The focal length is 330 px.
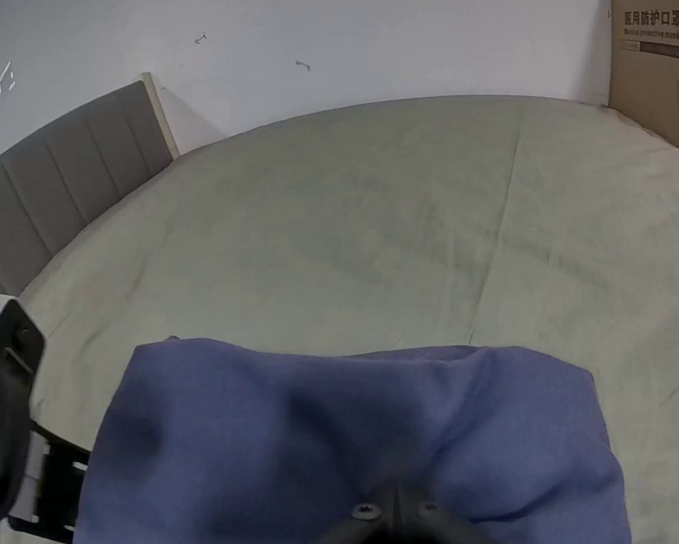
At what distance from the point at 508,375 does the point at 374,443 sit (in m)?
0.061

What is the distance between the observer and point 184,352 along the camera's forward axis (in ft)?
0.509

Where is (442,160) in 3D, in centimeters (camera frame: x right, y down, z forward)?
(12.1, -14.2, 39.0)

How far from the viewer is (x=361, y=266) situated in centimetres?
24.2

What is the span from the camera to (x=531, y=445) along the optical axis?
0.315 feet

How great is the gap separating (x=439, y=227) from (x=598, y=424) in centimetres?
19.3

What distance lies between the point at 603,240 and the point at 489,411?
19.3 cm

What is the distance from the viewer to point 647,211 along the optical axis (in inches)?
9.00

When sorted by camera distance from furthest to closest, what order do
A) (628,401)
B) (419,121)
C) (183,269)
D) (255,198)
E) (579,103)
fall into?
(579,103)
(419,121)
(255,198)
(183,269)
(628,401)

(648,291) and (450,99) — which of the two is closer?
(648,291)

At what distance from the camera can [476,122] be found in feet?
1.785

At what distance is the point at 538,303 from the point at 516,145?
333mm

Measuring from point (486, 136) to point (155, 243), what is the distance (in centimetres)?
49.3

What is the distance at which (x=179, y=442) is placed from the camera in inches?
5.06

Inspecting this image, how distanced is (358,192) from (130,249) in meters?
0.343

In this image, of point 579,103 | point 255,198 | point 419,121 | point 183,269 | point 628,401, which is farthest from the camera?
point 579,103

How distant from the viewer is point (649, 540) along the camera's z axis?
0.194ft

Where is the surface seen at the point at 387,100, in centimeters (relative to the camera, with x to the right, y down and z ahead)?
(12.2, -51.8, 93.2)

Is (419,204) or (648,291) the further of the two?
(419,204)

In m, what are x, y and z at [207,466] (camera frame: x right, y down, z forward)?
(-0.060, 0.078, 0.120)

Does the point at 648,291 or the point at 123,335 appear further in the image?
the point at 123,335

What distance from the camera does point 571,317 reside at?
157 mm

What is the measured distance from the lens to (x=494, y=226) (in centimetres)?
24.7
